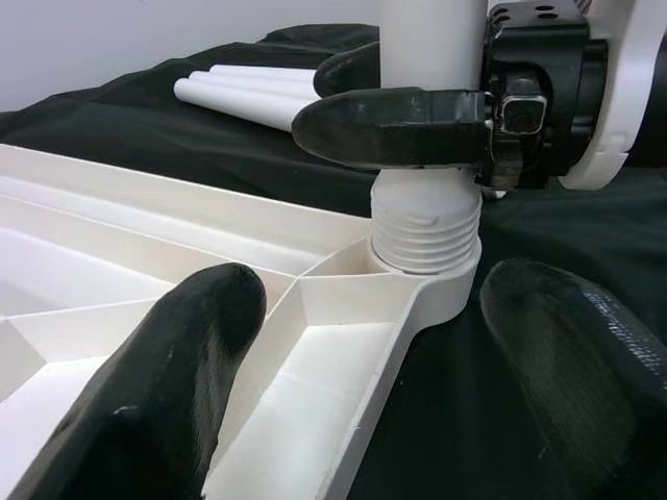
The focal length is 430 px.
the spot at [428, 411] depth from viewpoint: 6.9 in
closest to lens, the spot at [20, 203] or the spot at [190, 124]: the spot at [20, 203]
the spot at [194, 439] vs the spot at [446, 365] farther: the spot at [446, 365]
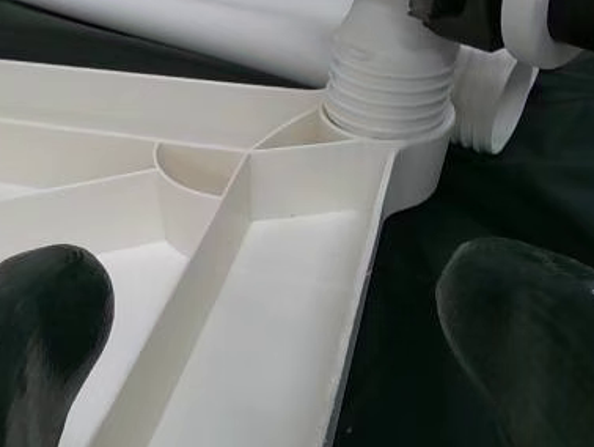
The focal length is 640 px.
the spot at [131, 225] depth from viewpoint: 9.7 in
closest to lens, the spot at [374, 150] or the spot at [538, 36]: the spot at [538, 36]
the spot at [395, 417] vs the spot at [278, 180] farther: the spot at [278, 180]
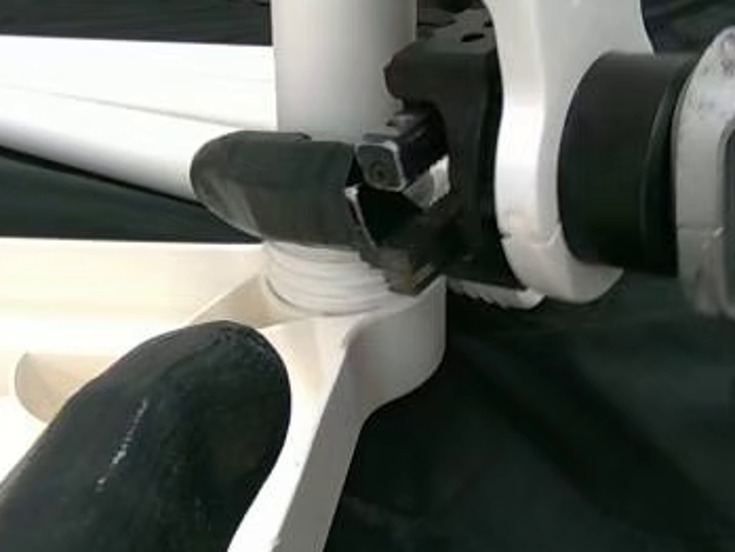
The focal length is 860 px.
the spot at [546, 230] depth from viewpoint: 7.0 in
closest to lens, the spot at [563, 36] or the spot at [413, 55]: the spot at [563, 36]
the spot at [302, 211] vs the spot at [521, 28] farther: the spot at [302, 211]
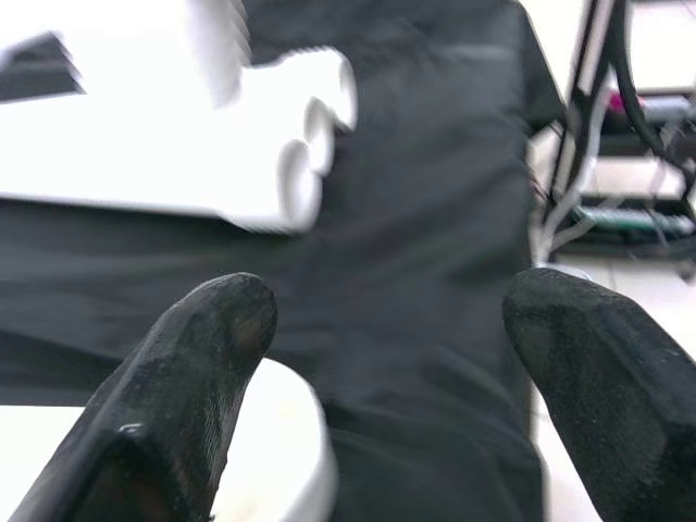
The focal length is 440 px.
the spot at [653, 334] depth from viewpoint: 2.5 in
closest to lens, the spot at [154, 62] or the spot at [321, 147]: the spot at [154, 62]
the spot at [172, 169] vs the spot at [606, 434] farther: the spot at [172, 169]
